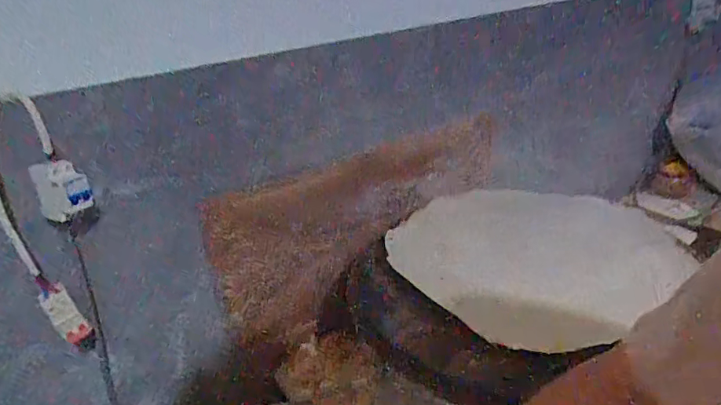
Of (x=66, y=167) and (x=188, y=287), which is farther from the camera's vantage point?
(x=188, y=287)

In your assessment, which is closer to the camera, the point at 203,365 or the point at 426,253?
the point at 426,253

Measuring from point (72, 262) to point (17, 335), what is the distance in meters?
0.16

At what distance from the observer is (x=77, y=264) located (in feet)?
2.52

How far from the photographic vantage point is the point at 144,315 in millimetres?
849

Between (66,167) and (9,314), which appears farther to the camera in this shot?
(9,314)

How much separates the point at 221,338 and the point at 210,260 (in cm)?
16.6

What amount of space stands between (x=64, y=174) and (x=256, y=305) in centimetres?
37.6

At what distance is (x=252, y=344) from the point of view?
0.91 meters

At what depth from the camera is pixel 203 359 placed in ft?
2.96

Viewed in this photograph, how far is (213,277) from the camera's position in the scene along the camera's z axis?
2.767ft

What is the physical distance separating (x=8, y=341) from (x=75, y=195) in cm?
32.1

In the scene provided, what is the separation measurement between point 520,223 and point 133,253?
1.967ft

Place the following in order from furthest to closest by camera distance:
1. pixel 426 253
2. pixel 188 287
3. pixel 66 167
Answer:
1. pixel 188 287
2. pixel 426 253
3. pixel 66 167

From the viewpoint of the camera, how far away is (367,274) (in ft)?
2.81

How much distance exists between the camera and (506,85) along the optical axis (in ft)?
1.44

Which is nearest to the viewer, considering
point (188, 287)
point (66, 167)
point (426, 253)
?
point (66, 167)

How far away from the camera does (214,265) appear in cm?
83.3

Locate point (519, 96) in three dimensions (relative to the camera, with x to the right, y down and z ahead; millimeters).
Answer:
(149, -99, 468)

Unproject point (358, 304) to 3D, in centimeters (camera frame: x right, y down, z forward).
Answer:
(-0.3, 18.1, 88.8)

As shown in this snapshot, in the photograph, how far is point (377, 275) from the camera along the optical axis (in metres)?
0.86

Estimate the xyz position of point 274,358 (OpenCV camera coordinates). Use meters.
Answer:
(-0.160, 0.289, 0.925)
